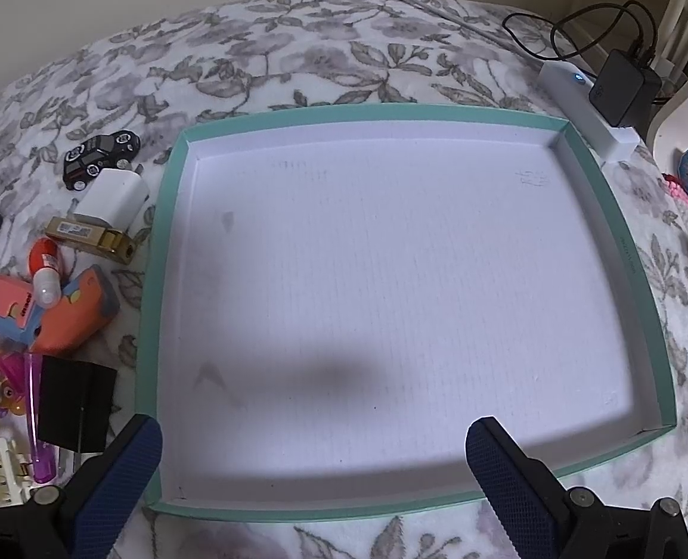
Checking: how far is the teal-rimmed white tray @ <603, 200> from my camera right now? A rough figure will do. Say it as you would aloud.

two hundred ten millimetres

Between point <386, 388> and point <547, 89>, how much farther out is the latter? A rough figure will do. Say it as you would aloud.

one hundred fourteen millimetres

the depth at point <151, 294>? A rough figure will do. Say it as you would aloud.

one hundred seventy-two millimetres

